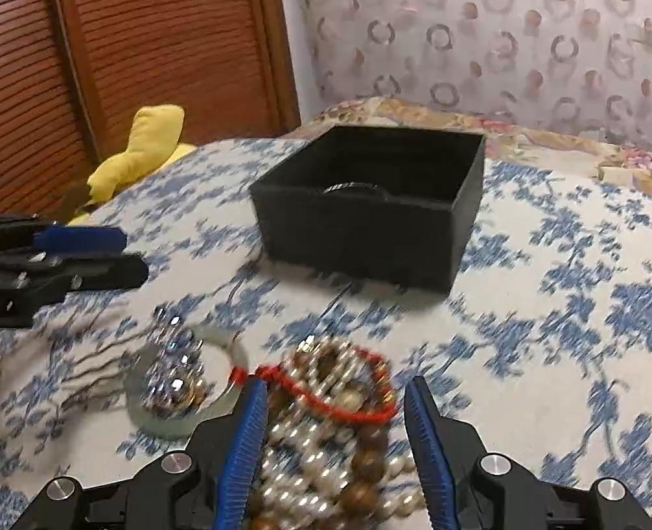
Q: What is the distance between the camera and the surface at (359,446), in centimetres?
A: 14.4 cm
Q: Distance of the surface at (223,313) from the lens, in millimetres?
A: 239 mm
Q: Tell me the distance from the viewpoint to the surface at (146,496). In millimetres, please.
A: 62 mm
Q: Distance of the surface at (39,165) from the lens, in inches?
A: 28.4 in
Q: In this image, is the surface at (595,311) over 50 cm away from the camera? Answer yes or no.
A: no
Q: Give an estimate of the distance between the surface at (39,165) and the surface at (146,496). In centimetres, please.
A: 94.7 cm
